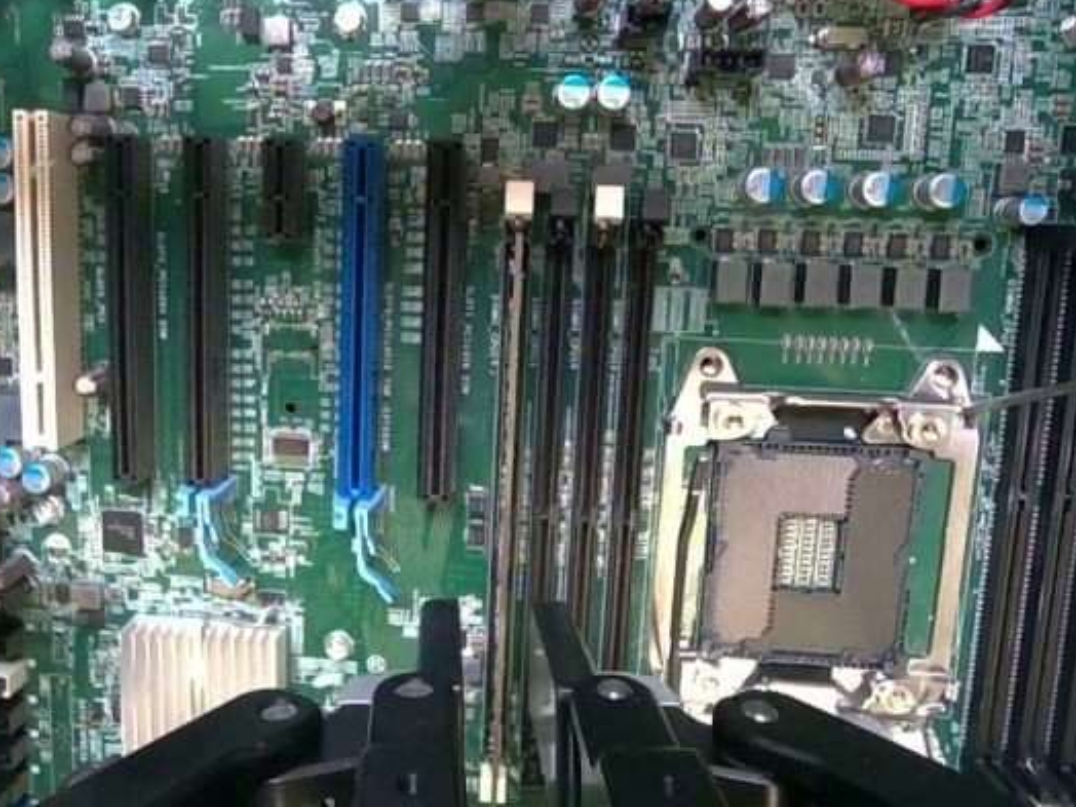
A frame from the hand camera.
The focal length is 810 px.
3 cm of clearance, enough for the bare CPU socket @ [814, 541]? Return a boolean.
False
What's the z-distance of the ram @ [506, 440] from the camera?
Approximately 20.8 cm
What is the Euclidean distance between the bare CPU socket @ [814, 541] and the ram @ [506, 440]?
Approximately 8.3 cm
